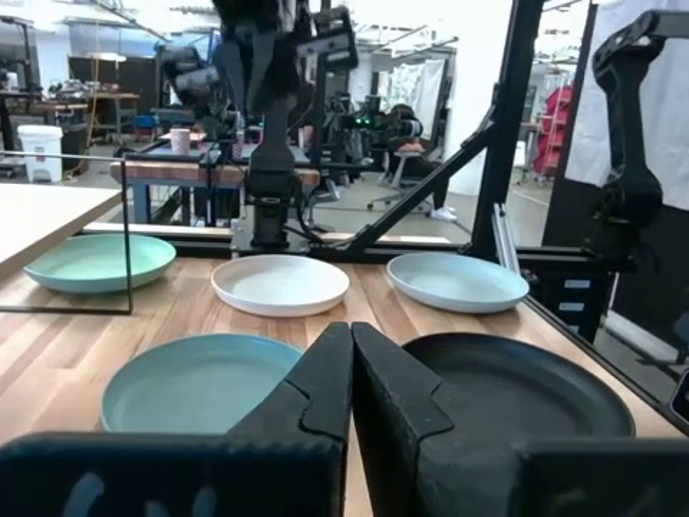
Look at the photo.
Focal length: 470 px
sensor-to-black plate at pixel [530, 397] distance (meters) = 0.43
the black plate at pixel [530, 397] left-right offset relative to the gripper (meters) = right: 0.19
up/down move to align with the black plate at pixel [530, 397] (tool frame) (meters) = down: 0.21
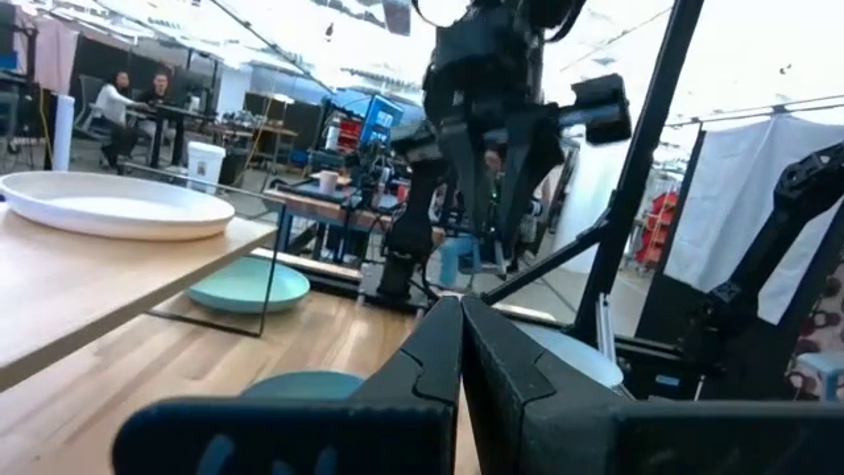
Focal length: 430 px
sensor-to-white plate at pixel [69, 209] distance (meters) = 0.33
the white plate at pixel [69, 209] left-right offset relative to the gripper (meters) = left: 0.29
